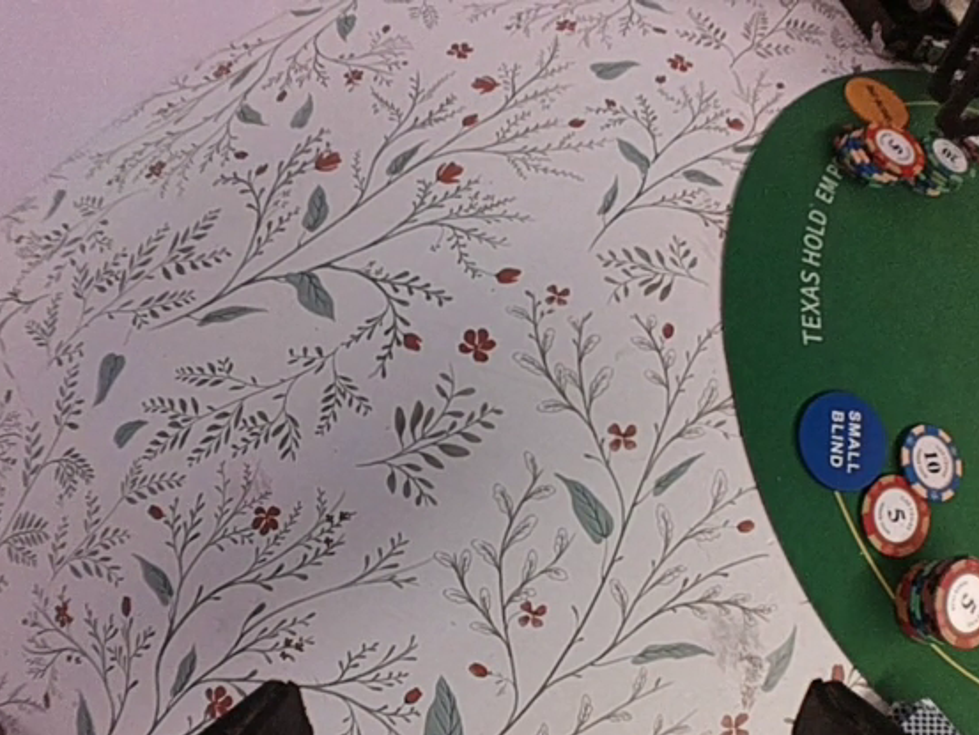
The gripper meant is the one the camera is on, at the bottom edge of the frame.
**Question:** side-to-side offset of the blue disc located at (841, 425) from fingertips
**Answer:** Right 13.8 centimeters.

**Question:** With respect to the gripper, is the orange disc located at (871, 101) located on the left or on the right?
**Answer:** Right.

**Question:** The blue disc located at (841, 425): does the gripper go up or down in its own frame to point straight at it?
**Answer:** Down.

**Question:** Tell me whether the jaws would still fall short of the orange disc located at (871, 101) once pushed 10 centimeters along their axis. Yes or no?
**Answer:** Yes.

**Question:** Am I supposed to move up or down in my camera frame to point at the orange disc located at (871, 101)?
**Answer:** Up.

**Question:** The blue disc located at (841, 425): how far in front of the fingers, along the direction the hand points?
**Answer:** Approx. 17.6 centimeters.

